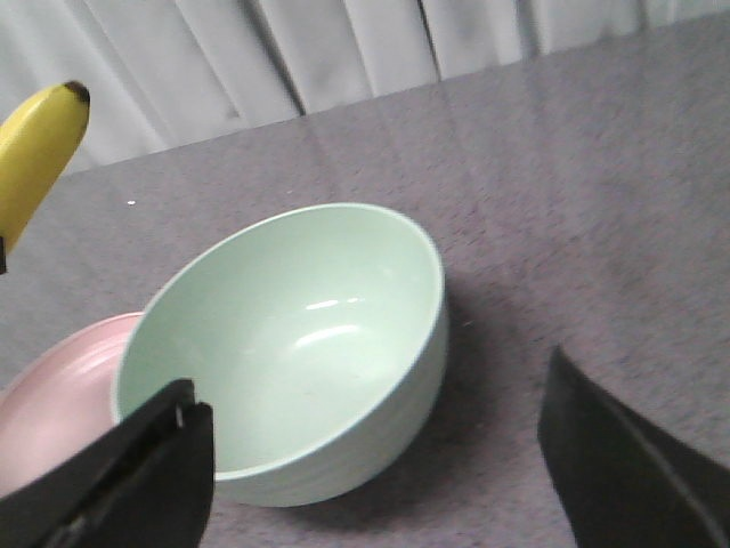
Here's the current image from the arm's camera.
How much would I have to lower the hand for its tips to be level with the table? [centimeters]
I'd estimate 20.2 cm.
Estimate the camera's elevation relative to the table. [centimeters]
The camera is at 29.6 cm.
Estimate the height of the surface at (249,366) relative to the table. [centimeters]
Its height is 3.0 cm.
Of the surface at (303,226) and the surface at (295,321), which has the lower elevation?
The surface at (295,321) is lower.
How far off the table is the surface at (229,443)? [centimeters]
It's 2.9 cm up.
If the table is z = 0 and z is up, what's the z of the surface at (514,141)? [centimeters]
It's 0.0 cm up.
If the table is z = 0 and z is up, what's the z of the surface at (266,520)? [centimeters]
Its height is 0.0 cm.
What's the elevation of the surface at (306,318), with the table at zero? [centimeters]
It's 3.0 cm up.
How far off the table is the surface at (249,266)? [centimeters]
It's 7.9 cm up.
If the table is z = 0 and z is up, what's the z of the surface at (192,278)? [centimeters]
Its height is 9.5 cm.
